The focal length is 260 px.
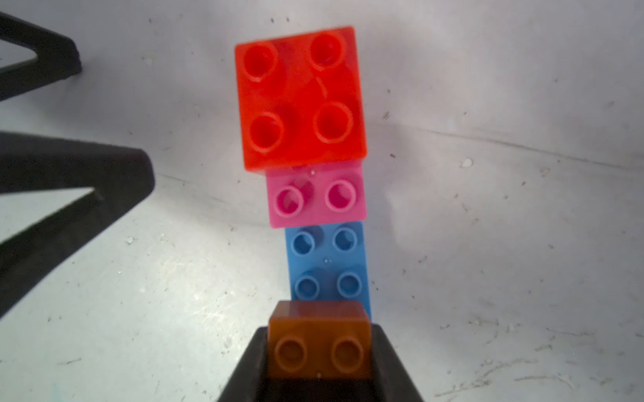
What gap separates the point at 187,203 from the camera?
0.420 ft

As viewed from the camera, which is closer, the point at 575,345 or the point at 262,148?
the point at 262,148

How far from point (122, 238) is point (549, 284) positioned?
0.20 m

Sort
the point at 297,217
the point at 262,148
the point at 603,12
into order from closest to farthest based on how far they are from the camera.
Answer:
the point at 262,148 → the point at 297,217 → the point at 603,12

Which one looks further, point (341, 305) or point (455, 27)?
point (455, 27)

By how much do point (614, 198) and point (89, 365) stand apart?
258 mm

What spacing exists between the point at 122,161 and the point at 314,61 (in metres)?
0.06

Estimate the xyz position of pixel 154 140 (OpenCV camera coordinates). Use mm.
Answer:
(-83, -28, 128)

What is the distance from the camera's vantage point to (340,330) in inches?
3.12

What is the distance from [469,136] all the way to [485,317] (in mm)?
76

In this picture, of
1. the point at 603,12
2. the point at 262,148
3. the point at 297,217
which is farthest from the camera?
the point at 603,12

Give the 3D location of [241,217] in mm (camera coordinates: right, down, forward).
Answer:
(-39, 7, 127)

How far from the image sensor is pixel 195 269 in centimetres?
12.9

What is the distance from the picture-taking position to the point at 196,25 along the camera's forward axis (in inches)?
4.90

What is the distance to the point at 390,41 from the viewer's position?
12.0 cm

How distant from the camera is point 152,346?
0.13 metres

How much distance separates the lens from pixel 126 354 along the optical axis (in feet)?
0.43

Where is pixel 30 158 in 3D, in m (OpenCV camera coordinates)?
(-0.063, -0.009, 0.056)

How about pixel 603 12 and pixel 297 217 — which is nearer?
pixel 297 217

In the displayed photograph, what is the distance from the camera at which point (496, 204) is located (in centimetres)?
12.0

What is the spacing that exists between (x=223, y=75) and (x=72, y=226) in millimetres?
85

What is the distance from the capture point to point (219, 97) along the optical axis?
0.411 ft

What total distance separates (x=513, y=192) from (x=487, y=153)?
2.0 centimetres
